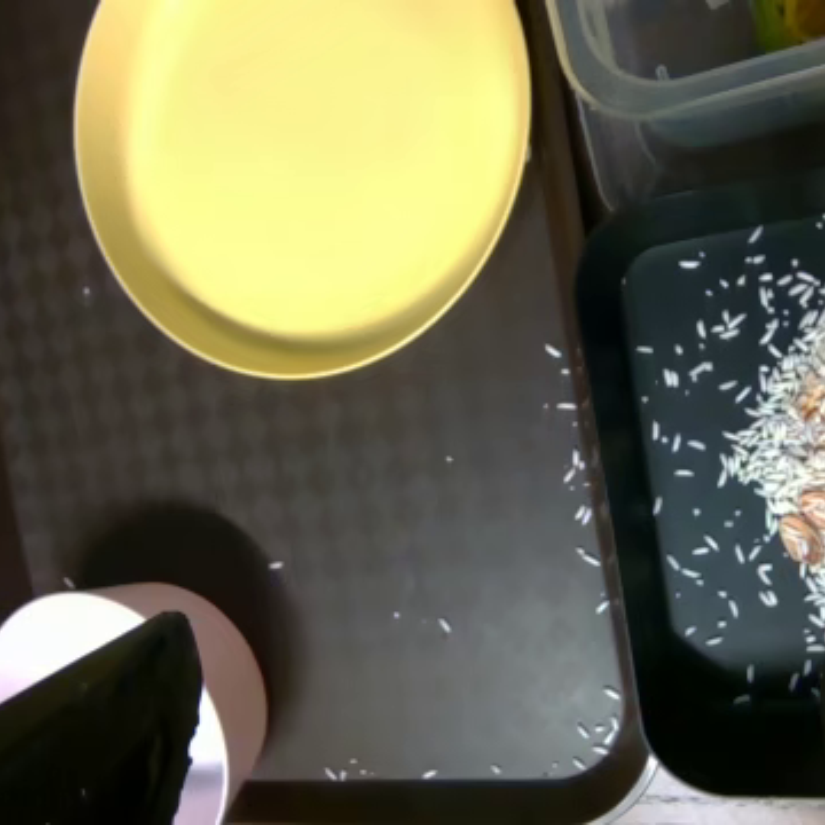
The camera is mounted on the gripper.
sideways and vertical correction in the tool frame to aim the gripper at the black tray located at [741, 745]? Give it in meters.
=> Shift 0.082 meters to the right and 0.140 meters down.
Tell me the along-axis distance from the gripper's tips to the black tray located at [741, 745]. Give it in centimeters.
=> 11.3 centimeters along the approach axis.
